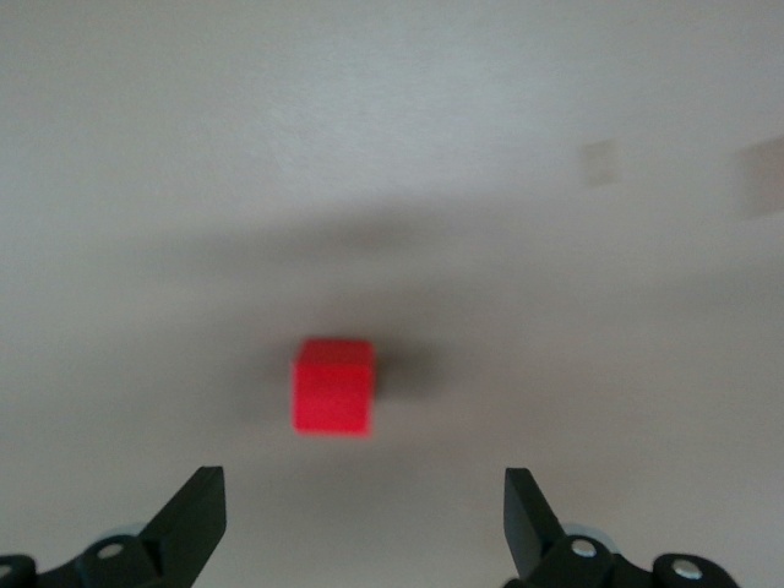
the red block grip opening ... 5.1 centimetres.
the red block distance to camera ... 30.6 centimetres.
